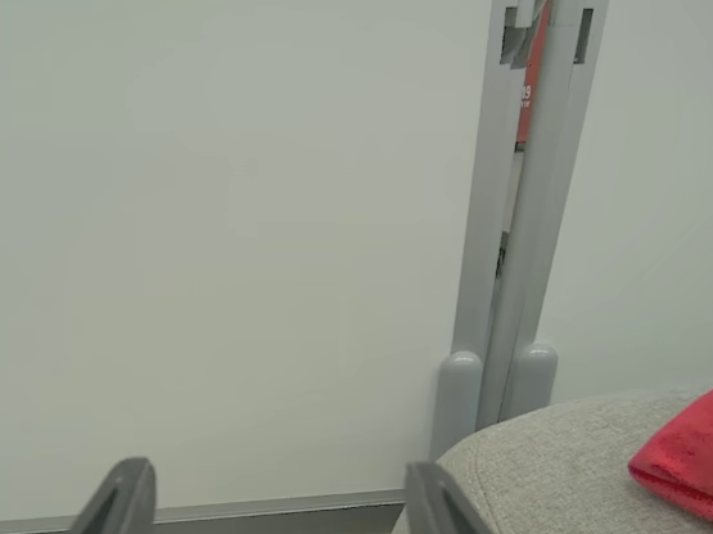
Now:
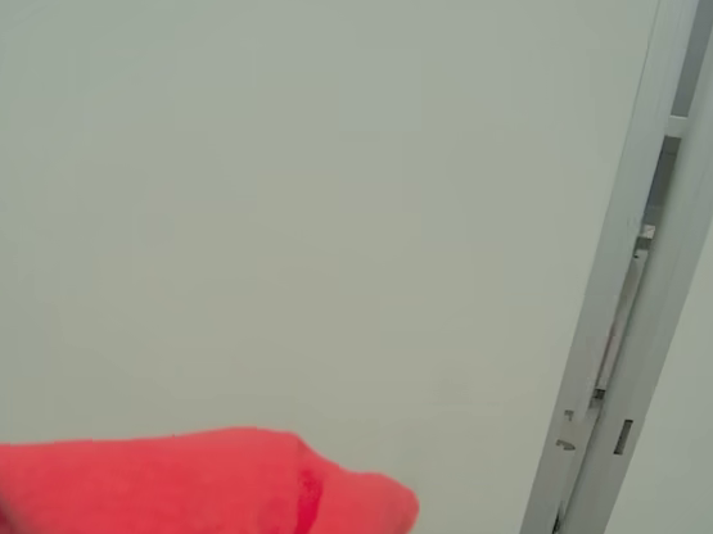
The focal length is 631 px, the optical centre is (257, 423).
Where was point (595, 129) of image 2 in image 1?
out of view
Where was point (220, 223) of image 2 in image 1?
out of view
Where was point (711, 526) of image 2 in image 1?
[694, 150]
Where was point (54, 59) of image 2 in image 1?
out of view
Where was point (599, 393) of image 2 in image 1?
out of view
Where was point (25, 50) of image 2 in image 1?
out of view
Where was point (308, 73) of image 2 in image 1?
out of view
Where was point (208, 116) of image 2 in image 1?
out of view
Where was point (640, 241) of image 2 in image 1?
out of view
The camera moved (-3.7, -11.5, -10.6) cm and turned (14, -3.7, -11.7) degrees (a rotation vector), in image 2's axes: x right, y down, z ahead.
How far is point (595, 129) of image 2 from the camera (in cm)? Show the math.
Same point in image 1: out of view, so can't triangulate
Depth ≈ 48.8 cm
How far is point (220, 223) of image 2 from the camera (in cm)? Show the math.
Same point in image 1: out of view, so can't triangulate
Depth ≈ 53.7 cm
